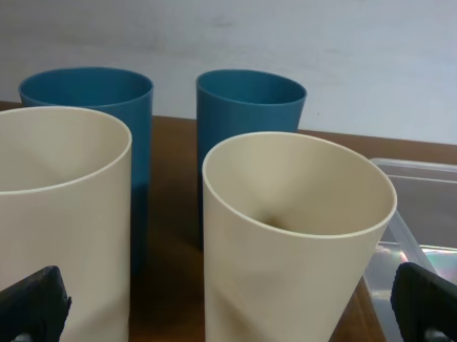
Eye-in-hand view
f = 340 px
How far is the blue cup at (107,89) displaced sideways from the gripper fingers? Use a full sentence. The side offset from the fingertips to the blue cup at (107,89) works out to 106 mm to the left.
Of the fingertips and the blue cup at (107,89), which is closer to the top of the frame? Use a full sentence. The blue cup at (107,89) is closer to the top edge than the fingertips.
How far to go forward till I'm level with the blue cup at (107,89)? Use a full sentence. Moving straight along its axis, the tool tip reaches the level of the blue cup at (107,89) after 212 mm.
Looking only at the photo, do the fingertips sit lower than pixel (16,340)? No.
